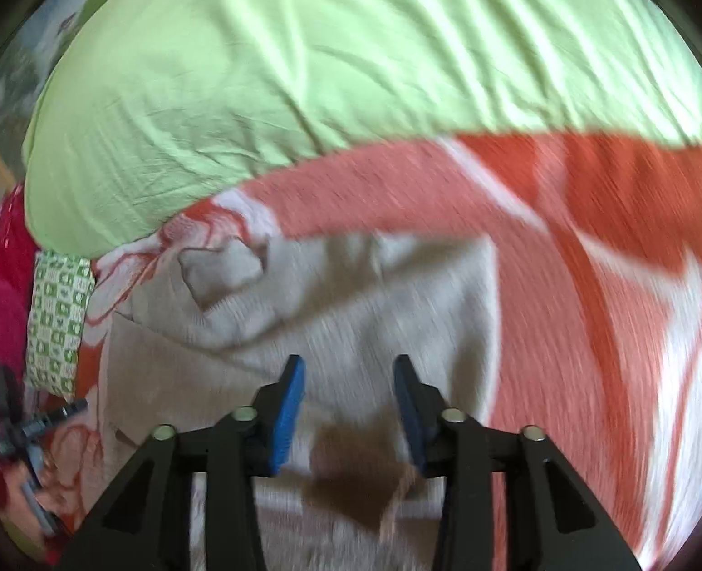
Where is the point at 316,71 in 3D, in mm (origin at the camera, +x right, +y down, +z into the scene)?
(-26, -169, 172)

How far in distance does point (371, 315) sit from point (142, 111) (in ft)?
0.992

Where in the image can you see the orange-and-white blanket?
(600, 273)

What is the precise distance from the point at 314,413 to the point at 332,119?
0.226 m

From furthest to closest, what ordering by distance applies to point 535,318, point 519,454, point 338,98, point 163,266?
point 163,266
point 338,98
point 535,318
point 519,454

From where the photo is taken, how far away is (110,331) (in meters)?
0.318

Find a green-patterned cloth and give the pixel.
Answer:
(60, 318)

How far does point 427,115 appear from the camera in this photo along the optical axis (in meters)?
0.200

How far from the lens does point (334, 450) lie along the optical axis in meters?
0.142

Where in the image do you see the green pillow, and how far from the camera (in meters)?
(305,105), 0.197 meters

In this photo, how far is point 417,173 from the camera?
0.219 m

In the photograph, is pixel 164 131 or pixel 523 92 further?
pixel 164 131

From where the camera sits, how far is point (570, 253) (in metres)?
0.154

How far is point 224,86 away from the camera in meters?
0.178

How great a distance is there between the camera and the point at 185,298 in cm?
27.7

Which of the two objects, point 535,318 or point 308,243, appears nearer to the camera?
point 535,318

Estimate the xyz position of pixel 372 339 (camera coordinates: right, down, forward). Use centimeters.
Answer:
(1.3, 3.2, 16.6)

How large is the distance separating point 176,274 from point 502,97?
404mm

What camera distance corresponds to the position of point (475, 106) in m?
0.186

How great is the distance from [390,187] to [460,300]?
12.1 cm
